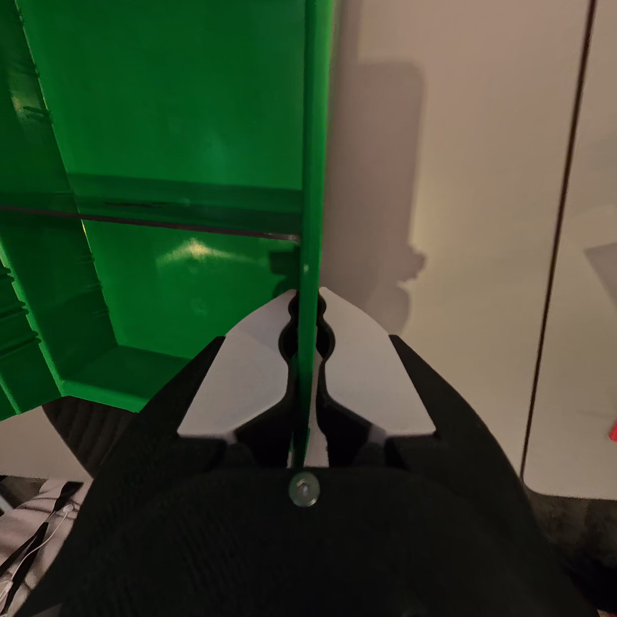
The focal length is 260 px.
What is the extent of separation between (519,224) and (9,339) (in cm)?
31.2

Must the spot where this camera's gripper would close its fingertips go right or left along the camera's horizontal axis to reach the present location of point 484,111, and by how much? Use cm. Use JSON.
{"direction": "right", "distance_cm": 9.0}

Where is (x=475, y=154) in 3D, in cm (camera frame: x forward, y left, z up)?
(13.9, -9.0, 8.3)

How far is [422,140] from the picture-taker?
0.14 meters

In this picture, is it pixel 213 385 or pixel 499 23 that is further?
pixel 499 23

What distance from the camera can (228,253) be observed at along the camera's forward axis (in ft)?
0.56

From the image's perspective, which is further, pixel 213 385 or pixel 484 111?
pixel 484 111

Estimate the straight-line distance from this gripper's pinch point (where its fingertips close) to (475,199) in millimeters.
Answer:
110

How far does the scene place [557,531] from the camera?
46.63 inches

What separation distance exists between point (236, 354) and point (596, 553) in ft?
6.79

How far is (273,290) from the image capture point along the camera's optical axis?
0.17 metres

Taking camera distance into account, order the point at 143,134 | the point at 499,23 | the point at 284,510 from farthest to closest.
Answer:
1. the point at 143,134
2. the point at 499,23
3. the point at 284,510

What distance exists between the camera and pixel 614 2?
0.12 metres

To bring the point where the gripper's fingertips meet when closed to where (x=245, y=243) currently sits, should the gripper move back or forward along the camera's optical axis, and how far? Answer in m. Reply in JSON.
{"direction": "forward", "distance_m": 0.021}

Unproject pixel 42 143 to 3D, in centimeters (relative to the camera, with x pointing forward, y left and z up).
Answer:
(16.0, 16.4, 10.2)

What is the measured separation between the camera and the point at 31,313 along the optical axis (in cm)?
16.7

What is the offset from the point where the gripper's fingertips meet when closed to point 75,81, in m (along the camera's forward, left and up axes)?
(0.004, 0.133, 0.124)

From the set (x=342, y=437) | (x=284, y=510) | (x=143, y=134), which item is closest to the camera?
(x=284, y=510)

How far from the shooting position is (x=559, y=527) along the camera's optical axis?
1176 millimetres

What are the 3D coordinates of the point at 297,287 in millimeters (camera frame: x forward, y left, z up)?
(168, 7, 14)

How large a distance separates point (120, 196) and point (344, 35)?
0.16 m

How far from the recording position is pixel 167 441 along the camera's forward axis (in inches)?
2.46

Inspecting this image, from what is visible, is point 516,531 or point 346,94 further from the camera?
point 346,94

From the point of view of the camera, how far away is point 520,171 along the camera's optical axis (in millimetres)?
138

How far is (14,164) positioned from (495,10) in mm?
261

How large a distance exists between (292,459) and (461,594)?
3.35 inches

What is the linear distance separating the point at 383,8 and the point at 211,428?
19.2 cm
